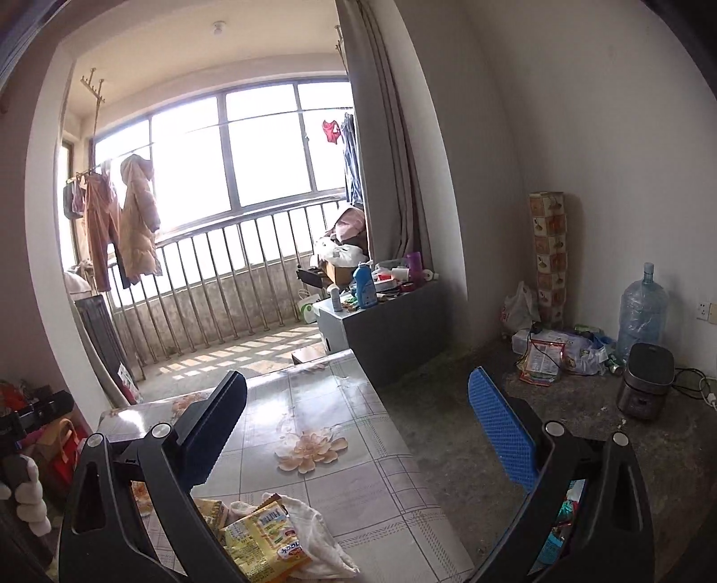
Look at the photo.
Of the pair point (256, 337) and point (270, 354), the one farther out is point (256, 337).
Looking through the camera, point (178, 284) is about 2.08 m away.
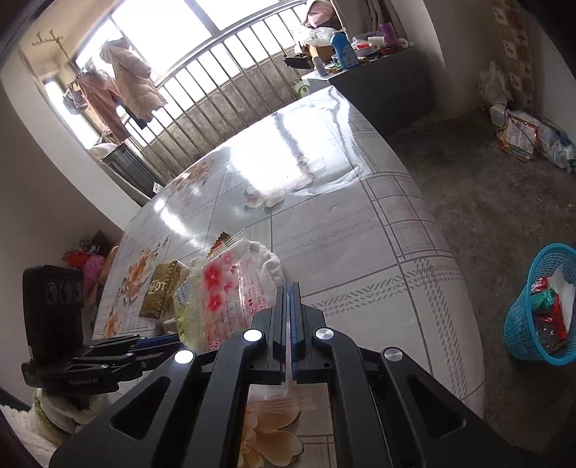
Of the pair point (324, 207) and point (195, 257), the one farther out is point (195, 257).
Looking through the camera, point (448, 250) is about 0.14 m away.
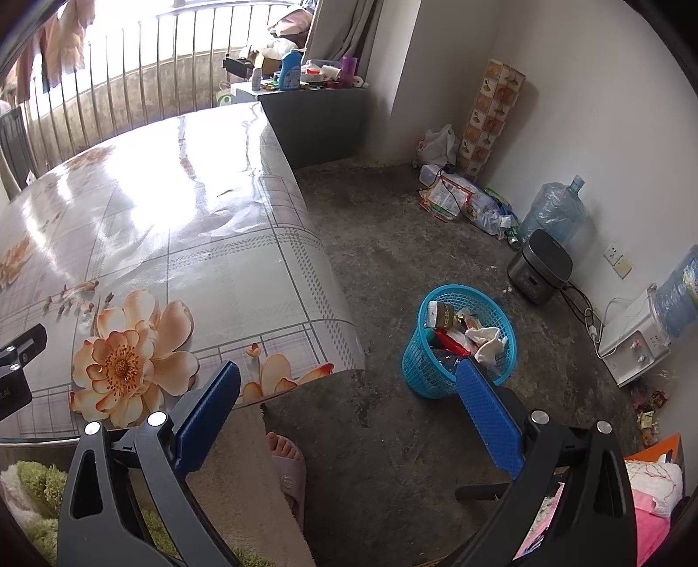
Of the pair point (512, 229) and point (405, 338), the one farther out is point (512, 229).
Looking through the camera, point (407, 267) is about 0.92 m away.
